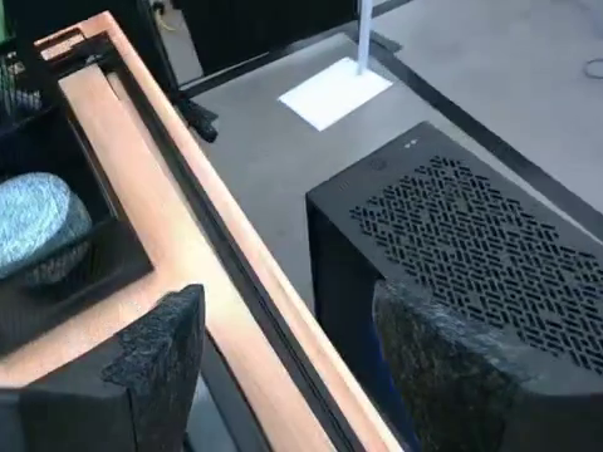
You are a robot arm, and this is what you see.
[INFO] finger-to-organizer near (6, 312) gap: 19.0 cm
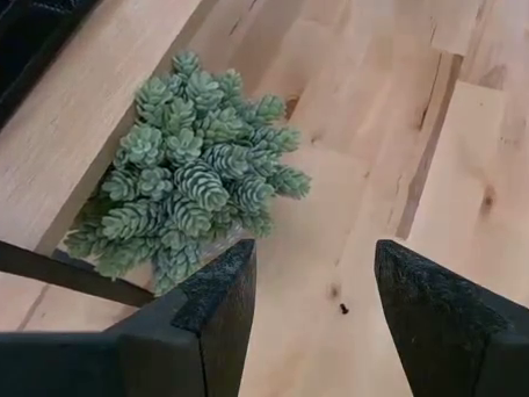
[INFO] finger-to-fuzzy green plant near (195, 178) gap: 9.2 cm
